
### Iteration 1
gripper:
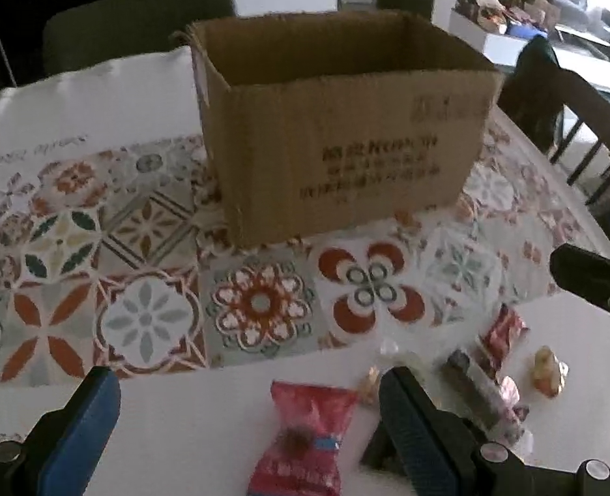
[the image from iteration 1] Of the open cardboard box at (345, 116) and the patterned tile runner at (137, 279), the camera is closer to the open cardboard box.

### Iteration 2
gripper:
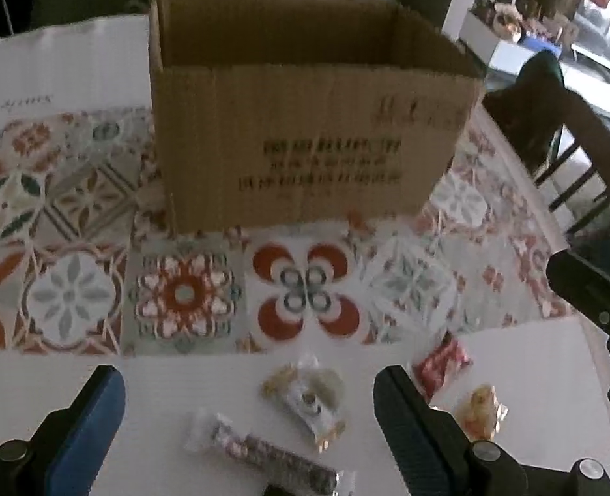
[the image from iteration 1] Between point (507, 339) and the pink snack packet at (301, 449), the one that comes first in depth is the pink snack packet at (301, 449).

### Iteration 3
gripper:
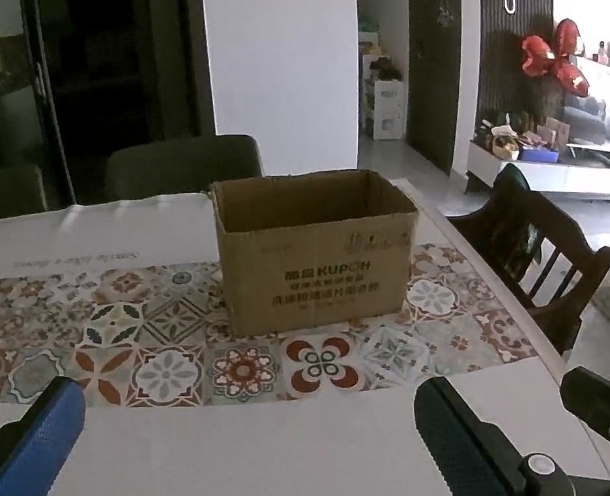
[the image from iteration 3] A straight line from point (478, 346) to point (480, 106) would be 243.8 cm long.
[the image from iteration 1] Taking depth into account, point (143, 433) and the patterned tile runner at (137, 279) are 12.9 cm apart.
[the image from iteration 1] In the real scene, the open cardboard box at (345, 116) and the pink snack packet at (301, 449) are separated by 21.1 cm, point to point.
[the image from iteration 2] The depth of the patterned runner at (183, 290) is 28.1 cm.
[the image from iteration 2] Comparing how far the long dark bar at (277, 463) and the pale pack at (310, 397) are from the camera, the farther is the pale pack.
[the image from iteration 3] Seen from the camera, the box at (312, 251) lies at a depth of 43.5 cm.
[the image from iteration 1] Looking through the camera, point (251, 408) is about 24.8 cm away.
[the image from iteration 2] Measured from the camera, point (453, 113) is 26.4 cm away.
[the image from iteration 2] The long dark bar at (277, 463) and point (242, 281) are 13.5 cm apart.
